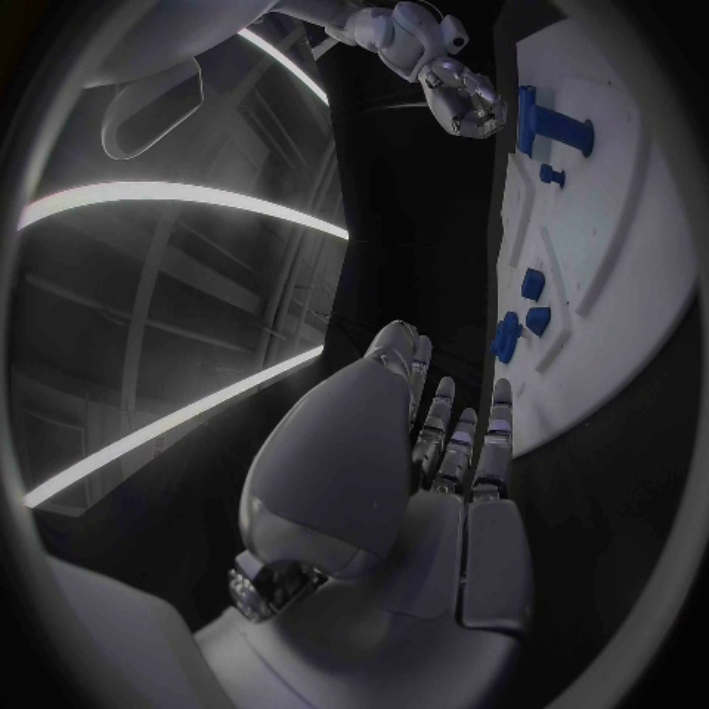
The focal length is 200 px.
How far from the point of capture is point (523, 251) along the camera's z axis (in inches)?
7.82

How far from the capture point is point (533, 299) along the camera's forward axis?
143 mm

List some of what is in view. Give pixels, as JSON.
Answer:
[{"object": "board", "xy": [619, 220]}]

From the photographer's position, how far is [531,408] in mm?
136

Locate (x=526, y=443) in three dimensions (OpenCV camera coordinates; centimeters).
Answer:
(14.6, 6.1, 12.9)

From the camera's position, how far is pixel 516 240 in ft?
0.677

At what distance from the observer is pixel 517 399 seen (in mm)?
170

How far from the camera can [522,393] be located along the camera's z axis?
0.162m

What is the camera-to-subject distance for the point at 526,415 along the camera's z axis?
0.142 metres

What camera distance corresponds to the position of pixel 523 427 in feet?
0.469
